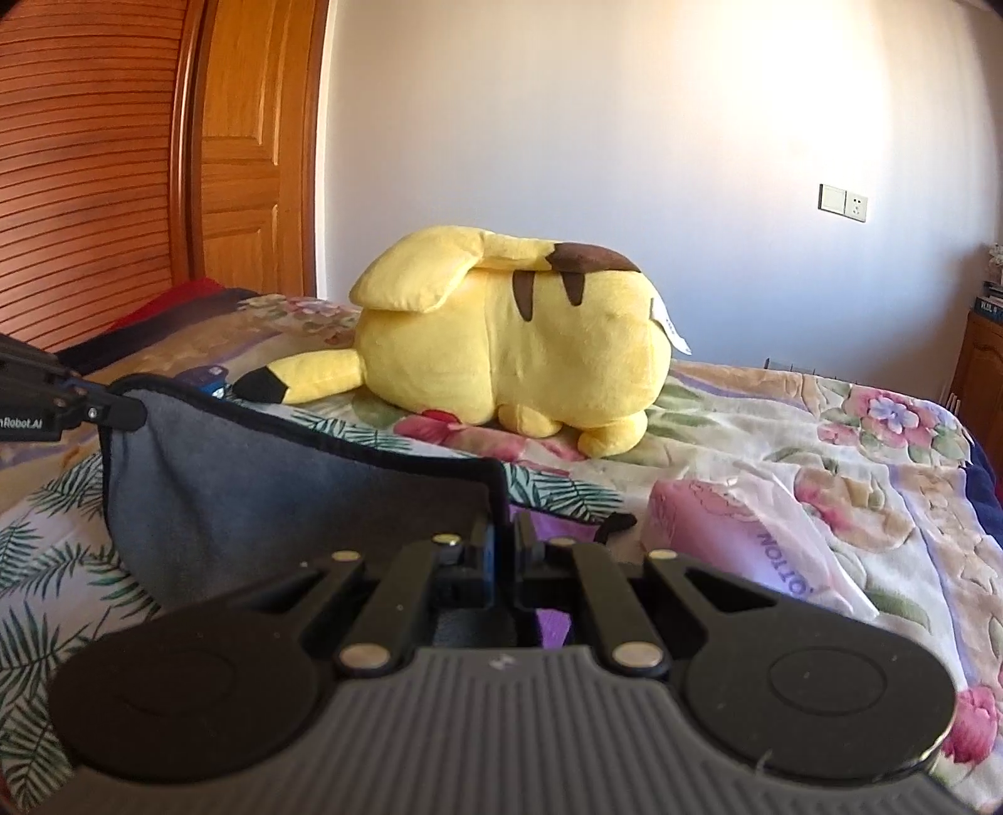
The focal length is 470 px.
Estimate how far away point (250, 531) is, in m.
0.174
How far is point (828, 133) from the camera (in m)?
0.938
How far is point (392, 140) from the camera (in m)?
1.449
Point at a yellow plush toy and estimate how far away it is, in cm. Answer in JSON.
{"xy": [478, 326], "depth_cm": 49.6}
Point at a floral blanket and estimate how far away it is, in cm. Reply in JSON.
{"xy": [869, 465], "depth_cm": 45.9}
